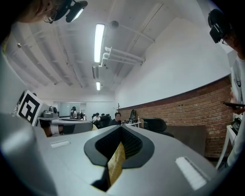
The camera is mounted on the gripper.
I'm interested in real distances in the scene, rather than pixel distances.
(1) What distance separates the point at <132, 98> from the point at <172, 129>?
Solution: about 6.1ft
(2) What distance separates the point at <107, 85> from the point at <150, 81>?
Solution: about 11.2ft
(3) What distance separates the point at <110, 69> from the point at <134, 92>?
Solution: about 4.4ft
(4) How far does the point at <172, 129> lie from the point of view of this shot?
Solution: about 2.9ft
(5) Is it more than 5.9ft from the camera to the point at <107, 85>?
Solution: yes
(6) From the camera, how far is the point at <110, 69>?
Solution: about 6.7ft
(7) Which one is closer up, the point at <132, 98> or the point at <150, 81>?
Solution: the point at <150, 81>
